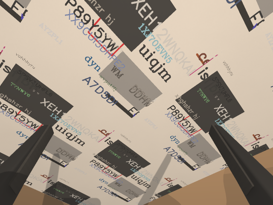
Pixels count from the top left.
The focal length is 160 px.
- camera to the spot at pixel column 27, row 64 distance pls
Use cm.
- Estimated at 8.7 centimeters.
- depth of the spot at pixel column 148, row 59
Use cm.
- Approximately 8.8 centimeters.
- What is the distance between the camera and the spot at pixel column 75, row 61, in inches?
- Roughly 3.4 inches from the viewpoint.
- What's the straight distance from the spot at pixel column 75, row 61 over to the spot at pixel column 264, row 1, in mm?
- Straight line: 97 millimeters.
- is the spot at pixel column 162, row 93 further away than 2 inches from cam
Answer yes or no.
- Yes
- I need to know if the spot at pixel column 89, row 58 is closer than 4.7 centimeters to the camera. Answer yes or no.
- No
